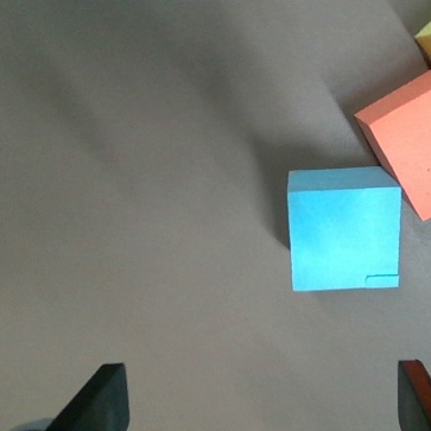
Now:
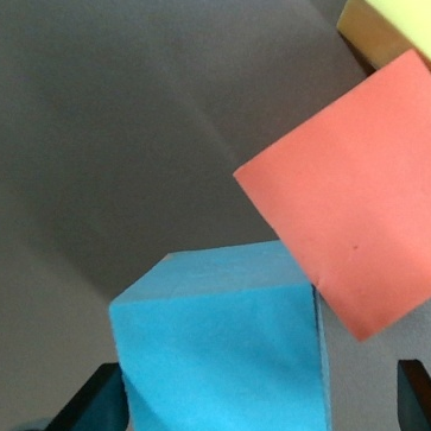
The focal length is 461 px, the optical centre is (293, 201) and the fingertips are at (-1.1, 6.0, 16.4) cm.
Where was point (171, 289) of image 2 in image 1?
[317, 186]
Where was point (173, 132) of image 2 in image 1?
[306, 93]
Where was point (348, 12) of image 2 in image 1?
out of view
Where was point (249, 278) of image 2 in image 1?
[360, 183]
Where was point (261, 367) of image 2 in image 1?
[366, 231]
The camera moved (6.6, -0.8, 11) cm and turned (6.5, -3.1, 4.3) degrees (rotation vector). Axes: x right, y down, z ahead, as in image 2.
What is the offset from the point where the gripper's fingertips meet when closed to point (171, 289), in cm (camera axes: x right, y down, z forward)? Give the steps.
Same point in image 1: (317, 186)
Lens distortion: small
With the camera's turn undone = (317, 186) rotated by (-6.5, 3.1, -4.3) degrees = (343, 236)
Parallax in x = 343 - 171 = 172 px
Pixels from centre = 343 - 293 = 50 px
Depth = (focal length · move right - pixels from centre · move ahead) / parallax = (461 · 6.6 - 50 · 11) / 172 = (3042.6 - 550) / 172 = 2492.6 / 172 = 14.5 cm
Right of the camera = (x - centre x) · depth / focal length = (171 - 293) · 14.5 / 461 = -3.8 cm
Down from the camera = (y - centre y) · depth / focal length = (289 - 201) · 14.5 / 461 = 2.8 cm
From the fingertips = (right, down, depth) - fingertips = (-3.8, 2.8, 14.5) - (-1.1, 6.0, 16.4) = (-2.7, -3.2, -1.9) cm
If I closed now, would that point be between the fingertips? no
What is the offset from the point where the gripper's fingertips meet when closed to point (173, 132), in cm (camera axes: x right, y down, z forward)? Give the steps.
Same point in image 1: (306, 93)
Lens distortion: small
With the camera's turn undone = (306, 93) rotated by (-6.5, 3.1, -4.3) degrees = (324, 145)
Parallax in x = 324 - 173 = 151 px
Pixels from centre = 324 - 293 = 31 px
Depth = (focal length · move right - pixels from centre · move ahead) / parallax = (461 · 6.6 - 31 · 11) / 151 = (3042.6 - 341) / 151 = 2701.6 / 151 = 17.9 cm
Right of the camera = (x - centre x) · depth / focal length = (173 - 293) · 17.9 / 461 = -4.7 cm
Down from the camera = (y - centre y) · depth / focal length = (132 - 201) · 17.9 / 461 = -2.7 cm
From the fingertips = (right, down, depth) - fingertips = (-4.7, -2.7, 17.9) - (-1.1, 6.0, 16.4) = (-3.6, -8.7, 1.5) cm
If I closed now, would that point be between the fingertips? no
